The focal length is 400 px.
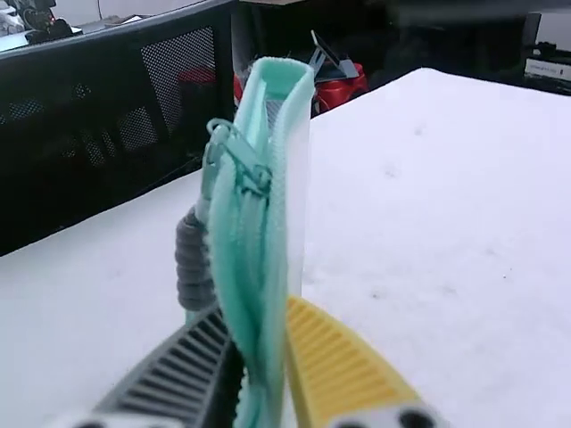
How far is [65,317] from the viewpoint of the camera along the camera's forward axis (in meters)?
0.36

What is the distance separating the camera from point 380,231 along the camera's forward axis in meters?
0.41

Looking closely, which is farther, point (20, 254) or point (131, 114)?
point (131, 114)

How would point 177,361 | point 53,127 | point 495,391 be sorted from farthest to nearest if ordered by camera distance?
point 53,127 > point 495,391 > point 177,361

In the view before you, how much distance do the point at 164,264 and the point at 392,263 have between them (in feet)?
0.72

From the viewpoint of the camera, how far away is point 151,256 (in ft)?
1.36

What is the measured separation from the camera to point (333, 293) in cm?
34.5

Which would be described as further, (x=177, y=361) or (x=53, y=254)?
(x=53, y=254)

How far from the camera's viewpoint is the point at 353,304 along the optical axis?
13.12 inches

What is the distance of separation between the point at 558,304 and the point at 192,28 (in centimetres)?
57.7

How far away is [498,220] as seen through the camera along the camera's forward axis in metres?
0.41

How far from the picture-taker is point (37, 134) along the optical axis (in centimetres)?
54.6

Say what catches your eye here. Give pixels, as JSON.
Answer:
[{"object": "mint-green pouch", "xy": [268, 178]}]

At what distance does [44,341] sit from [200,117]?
46.6cm

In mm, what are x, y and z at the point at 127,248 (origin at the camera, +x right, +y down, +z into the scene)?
(-171, 35, 430)

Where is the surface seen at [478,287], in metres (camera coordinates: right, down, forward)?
(0.162, 0.061, 0.342)

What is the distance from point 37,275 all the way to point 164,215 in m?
0.14

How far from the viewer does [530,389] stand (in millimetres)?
260
